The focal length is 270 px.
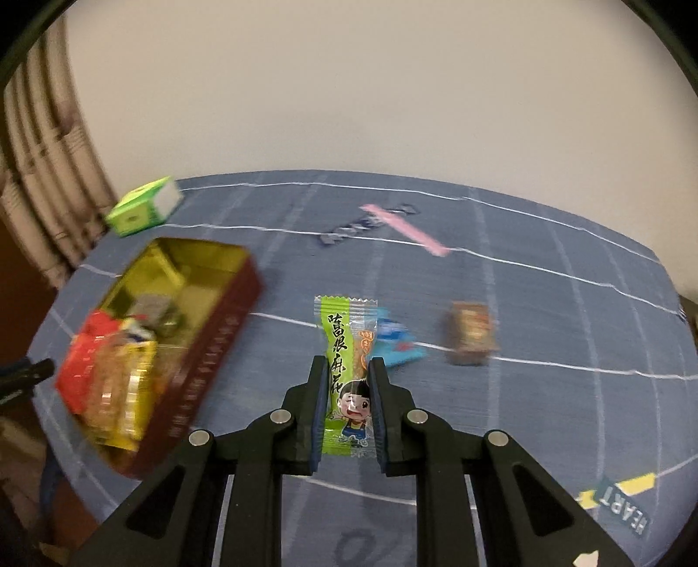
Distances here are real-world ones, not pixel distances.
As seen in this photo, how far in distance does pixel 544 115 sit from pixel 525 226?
18.1cm

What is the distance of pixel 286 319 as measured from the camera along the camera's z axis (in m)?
0.243

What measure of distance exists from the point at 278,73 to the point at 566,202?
0.523 m

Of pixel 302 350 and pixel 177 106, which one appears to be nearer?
pixel 302 350

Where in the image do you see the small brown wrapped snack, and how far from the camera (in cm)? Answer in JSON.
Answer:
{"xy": [471, 334], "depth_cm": 19.3}

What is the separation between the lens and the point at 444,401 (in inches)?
7.21

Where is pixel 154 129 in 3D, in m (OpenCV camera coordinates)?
(-0.467, -0.401, 0.426)

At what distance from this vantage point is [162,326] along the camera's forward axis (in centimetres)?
22.8

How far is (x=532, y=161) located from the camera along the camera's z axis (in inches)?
12.02

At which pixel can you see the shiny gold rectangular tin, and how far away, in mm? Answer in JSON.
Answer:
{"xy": [192, 271], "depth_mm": 295}

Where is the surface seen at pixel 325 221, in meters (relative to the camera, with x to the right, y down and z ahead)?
(-0.028, -0.095, 0.333)

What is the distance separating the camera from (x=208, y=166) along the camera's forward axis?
481 millimetres

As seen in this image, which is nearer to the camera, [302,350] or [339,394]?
[339,394]

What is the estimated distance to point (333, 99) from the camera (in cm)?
33.6

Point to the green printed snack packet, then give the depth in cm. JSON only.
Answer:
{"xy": [347, 362], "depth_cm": 11.5}

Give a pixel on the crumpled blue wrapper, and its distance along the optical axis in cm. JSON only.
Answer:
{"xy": [399, 345], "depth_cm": 19.7}

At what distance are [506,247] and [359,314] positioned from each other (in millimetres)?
248

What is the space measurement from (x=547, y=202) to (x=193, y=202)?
62.7 cm

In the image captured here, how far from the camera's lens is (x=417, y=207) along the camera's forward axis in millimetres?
341

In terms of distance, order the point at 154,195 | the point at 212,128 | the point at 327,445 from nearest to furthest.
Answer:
the point at 327,445
the point at 154,195
the point at 212,128

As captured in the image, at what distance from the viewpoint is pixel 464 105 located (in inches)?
11.31
